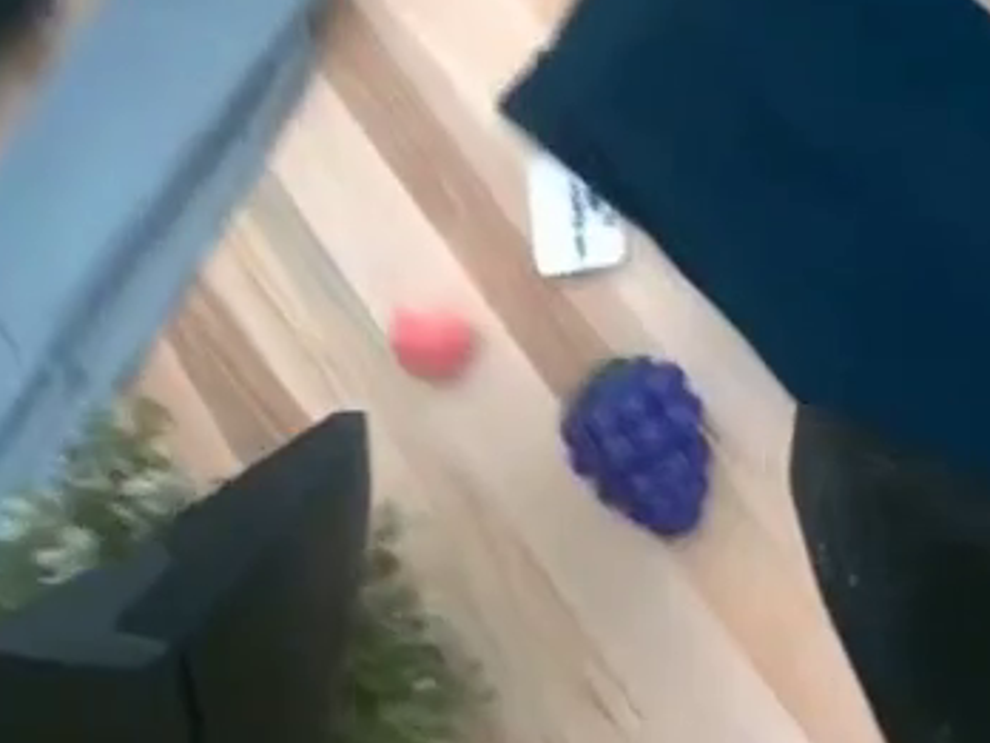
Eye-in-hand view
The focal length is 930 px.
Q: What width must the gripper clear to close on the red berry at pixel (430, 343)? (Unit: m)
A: 0.035 m
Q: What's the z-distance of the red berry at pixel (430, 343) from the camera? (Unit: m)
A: 0.358 m
